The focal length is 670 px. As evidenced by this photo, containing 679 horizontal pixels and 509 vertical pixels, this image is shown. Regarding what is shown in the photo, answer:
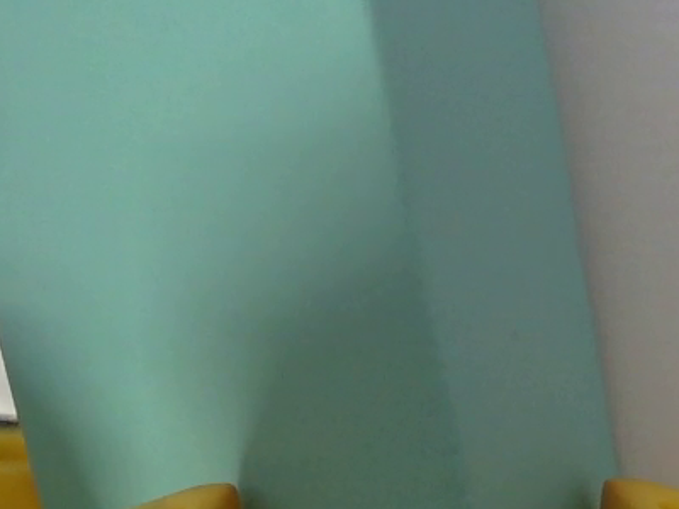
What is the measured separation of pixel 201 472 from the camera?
0.098m

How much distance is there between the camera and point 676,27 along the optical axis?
89 millimetres

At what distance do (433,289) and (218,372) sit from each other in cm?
3.6

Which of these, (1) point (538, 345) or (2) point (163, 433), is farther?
(2) point (163, 433)

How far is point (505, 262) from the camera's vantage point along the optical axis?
0.079m

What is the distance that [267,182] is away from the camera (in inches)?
3.09

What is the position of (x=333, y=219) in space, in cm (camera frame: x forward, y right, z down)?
(7.4, 0.0, -0.4)

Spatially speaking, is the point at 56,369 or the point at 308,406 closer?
the point at 308,406

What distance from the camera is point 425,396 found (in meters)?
0.071

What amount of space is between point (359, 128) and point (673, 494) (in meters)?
0.060

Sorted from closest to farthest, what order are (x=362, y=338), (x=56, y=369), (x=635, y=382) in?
(x=362, y=338) < (x=635, y=382) < (x=56, y=369)

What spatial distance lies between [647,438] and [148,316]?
0.250ft

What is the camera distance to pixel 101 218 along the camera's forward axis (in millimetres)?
101

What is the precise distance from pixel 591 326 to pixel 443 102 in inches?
1.82

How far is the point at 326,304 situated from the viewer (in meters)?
0.076

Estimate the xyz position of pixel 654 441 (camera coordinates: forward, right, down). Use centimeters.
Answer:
(9.4, 4.7, 2.8)

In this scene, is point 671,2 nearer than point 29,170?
Yes

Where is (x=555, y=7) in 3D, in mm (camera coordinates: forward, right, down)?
(101, 34, -39)

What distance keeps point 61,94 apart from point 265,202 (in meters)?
0.042

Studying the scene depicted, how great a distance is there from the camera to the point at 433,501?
7.3 centimetres

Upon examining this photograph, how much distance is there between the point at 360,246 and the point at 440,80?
0.021m

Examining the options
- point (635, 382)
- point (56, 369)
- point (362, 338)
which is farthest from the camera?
point (56, 369)

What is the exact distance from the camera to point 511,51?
0.282ft
